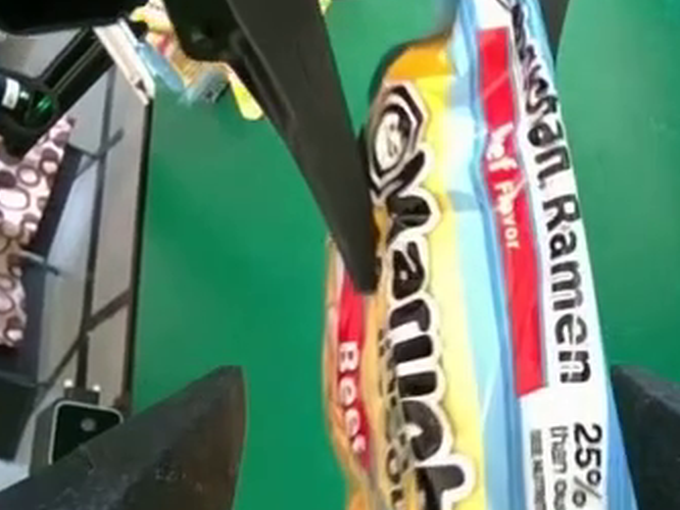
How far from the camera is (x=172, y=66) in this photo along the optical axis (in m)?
0.52

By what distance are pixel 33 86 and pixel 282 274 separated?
1.733 ft

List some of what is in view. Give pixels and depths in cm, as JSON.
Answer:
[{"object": "packet", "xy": [474, 274], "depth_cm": 9.8}]

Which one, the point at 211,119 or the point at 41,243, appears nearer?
the point at 211,119

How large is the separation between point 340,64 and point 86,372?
2448 mm

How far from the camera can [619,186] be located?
0.835ft

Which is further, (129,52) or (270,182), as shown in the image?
(129,52)

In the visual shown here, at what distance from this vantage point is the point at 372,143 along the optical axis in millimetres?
127

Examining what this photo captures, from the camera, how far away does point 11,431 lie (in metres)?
2.67

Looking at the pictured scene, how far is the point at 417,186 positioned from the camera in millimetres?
109

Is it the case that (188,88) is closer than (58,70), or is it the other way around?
(188,88)

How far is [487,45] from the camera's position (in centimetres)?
11.1

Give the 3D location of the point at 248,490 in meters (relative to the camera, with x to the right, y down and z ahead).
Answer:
(-0.047, 0.121, 0.337)

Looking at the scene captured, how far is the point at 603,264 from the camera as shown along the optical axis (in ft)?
0.81

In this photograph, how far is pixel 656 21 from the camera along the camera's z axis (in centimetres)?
27.0

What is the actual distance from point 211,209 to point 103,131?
10.062ft

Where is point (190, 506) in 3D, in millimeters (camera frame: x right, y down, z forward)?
(-18, 31, 80)

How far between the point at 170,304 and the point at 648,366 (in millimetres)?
319
